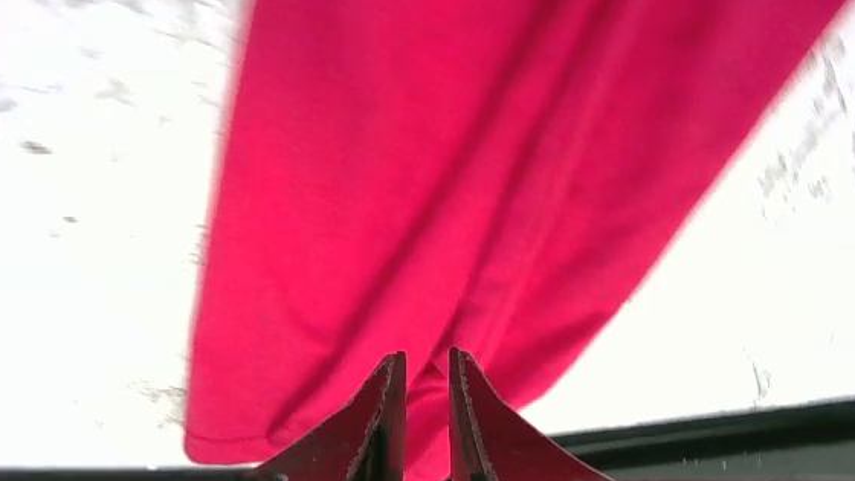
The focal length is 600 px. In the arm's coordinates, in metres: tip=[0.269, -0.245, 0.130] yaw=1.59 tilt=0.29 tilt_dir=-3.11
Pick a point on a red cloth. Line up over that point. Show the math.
Red cloth: at (486, 113)
Going straight down, the gripper lands at: (429, 180)
Gap right in the picture ≈ 0.023 m
Gap up in the picture ≈ 0.029 m
Picture right, in the arm's axes = (cos(yaw), sin(yaw)) = (cos(1.59), sin(1.59)) = (-0.019, 1.000)
Picture up, in the arm's axes = (-sin(yaw), cos(yaw)) = (-1.000, -0.019)
Move = gap right × picture right + gap up × picture up = 0.023 × (-0.019, 1.000) + 0.029 × (-1.000, -0.019) = (-0.029, 0.022) m
New position = tip + move = (0.269, -0.245) + (-0.029, 0.022) = (0.240, -0.223) m
Length of the move = √((-0.029)² + 0.022²) = 0.036 m
Already lined up (within 0.02 m)? 0.036 ≥ 0.02, so no
